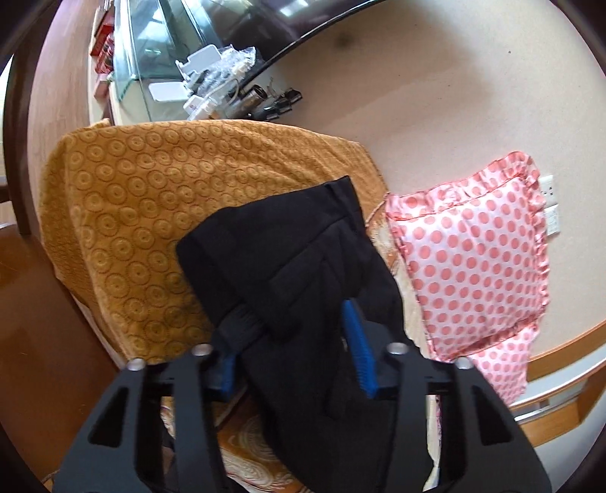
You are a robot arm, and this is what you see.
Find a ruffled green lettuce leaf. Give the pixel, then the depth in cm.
I can't tell, because I don't see any ruffled green lettuce leaf.
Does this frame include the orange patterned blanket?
Yes.
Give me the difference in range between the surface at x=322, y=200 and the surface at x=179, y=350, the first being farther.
Approximately 9.3 cm.
